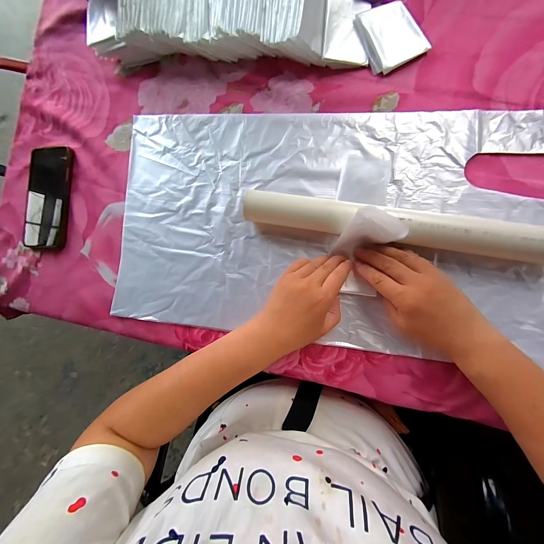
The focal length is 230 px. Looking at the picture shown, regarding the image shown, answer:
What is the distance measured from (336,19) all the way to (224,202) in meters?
0.271

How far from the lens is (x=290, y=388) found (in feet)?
1.103

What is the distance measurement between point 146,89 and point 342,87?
286 millimetres

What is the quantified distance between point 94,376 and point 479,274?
4.323ft

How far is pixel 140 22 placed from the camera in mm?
313

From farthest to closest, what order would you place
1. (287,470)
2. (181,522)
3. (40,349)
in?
(40,349) > (287,470) > (181,522)

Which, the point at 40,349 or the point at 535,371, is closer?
the point at 535,371

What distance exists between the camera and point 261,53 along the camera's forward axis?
1.060 ft

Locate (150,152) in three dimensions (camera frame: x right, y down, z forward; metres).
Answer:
(-0.180, -0.177, 0.344)

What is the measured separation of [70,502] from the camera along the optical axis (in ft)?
0.594

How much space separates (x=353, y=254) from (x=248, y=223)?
0.481ft

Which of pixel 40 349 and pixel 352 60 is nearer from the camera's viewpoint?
pixel 352 60

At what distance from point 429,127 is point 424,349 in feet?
0.890

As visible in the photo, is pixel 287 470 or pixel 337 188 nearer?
pixel 287 470

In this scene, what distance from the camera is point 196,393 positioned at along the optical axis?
0.244 meters

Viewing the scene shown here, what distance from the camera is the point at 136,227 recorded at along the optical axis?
346 mm

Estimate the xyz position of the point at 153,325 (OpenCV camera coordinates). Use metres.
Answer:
(-0.174, 0.080, 0.342)

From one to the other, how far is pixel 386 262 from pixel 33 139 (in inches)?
22.19

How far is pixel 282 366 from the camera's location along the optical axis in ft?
1.020

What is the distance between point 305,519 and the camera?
0.566 feet

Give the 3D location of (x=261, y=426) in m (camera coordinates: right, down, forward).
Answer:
(-0.013, 0.198, 0.299)

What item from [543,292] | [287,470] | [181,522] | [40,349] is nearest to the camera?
[181,522]

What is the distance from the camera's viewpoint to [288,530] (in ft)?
0.540
